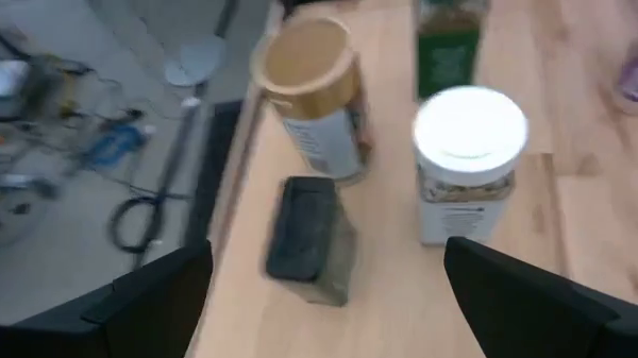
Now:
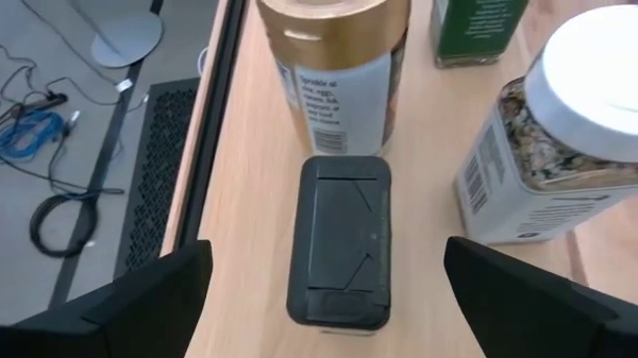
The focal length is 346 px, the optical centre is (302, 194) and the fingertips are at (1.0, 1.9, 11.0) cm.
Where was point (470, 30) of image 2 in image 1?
[434, 78]
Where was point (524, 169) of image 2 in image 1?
[422, 189]
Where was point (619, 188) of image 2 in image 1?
[485, 202]
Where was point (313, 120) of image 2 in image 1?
[305, 150]
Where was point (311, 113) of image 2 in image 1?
[302, 146]
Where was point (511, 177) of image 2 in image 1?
[420, 194]
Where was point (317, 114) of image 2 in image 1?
[305, 146]
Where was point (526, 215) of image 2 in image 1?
[439, 221]
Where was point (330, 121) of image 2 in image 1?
[315, 152]
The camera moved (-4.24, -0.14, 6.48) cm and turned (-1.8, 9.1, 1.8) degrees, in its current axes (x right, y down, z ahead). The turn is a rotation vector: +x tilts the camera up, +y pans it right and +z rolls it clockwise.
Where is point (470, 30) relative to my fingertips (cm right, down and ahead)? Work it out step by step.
Match in image 1: (434, 78)
Lens distortion: small
Corrected for the turn = (434, 78) rotated by (1.8, -9.1, -1.8) degrees = (372, 68)
Disparity in x = 372 - 470 = -98 px
Pixels from centre = 372 - 302 = 70 px
Depth = (focal length · move right - pixels from centre · move ahead) / disparity = (346 · (-4.24) - 70 · 6.48) / (-98) = (-1467.04 - 453.6) / (-98) = -1920.64 / (-98) = 19.6 cm
Right of the camera = (x - centre x) · depth / focal length = (470 - 302) · 19.6 / 346 = 9.5 cm
Down from the camera = (y - centre y) · depth / focal length = (30 - 194) · 19.6 / 346 = -9.3 cm
From the fingertips = (right, down, depth) - fingertips = (9.5, -9.3, 19.6) - (1.0, 1.9, 11.0) = (8.5, -11.2, 8.6) cm
Between the fingers? no
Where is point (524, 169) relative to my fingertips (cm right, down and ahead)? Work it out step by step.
Match in image 1: (422, 189)
Lens distortion: small
Corrected for the turn = (422, 189) rotated by (1.8, -9.1, -1.8) degrees = (363, 176)
Disparity in x = 363 - 524 = -161 px
Pixels from centre = 363 - 302 = 61 px
Depth = (focal length · move right - pixels from centre · move ahead) / disparity = (346 · (-4.24) - 61 · 6.48) / (-161) = (-1467.04 - 395.28) / (-161) = -1862.32 / (-161) = 11.6 cm
Right of the camera = (x - centre x) · depth / focal length = (524 - 302) · 11.6 / 346 = 7.4 cm
Down from the camera = (y - centre y) · depth / focal length = (169 - 194) · 11.6 / 346 = -0.8 cm
From the fingertips = (right, down, depth) - fingertips = (7.4, -0.8, 11.6) - (1.0, 1.9, 11.0) = (6.4, -2.7, 0.6) cm
Between the fingers? no
